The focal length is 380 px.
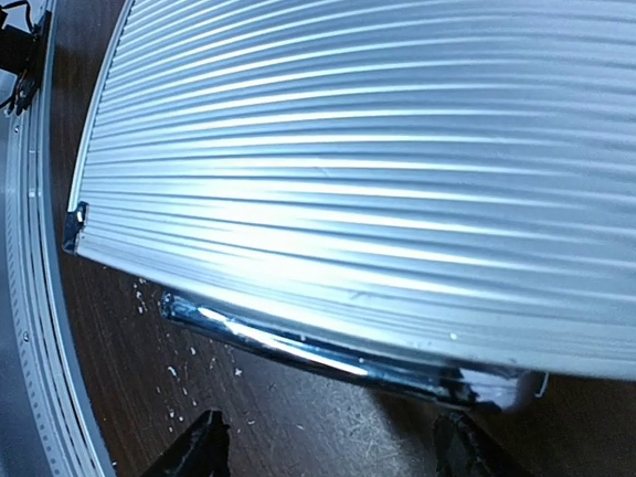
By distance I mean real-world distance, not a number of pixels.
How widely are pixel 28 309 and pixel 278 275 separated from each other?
1.146 ft

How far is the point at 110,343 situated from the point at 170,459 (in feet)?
0.563

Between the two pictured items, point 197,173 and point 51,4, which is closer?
point 197,173

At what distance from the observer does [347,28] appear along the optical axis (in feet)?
0.220

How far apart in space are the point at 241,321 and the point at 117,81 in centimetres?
9.8

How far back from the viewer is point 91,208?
0.109 m

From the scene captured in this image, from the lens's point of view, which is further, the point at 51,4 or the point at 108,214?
the point at 51,4

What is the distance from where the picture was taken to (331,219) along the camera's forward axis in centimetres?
6.5

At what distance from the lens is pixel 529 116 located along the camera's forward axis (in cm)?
5.0

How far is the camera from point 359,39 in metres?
0.065

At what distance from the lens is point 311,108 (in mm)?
69

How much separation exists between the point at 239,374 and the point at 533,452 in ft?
0.391

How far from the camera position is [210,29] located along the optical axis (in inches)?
3.49

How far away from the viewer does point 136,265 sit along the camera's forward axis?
92 millimetres

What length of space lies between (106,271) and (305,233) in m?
0.198

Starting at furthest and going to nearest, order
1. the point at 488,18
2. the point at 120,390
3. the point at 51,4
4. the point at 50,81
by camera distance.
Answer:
the point at 51,4 → the point at 50,81 → the point at 120,390 → the point at 488,18

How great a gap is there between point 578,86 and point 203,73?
3.29 inches

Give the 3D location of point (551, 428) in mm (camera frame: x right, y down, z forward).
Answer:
(73, 61, 92)

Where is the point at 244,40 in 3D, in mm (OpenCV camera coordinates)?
(-18, -48, 81)

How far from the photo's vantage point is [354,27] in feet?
0.217

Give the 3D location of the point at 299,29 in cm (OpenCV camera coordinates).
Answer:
(-0.4, -4.5, 7.3)

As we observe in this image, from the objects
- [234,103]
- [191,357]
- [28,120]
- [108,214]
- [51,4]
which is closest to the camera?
[234,103]

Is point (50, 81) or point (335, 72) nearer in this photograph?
point (335, 72)
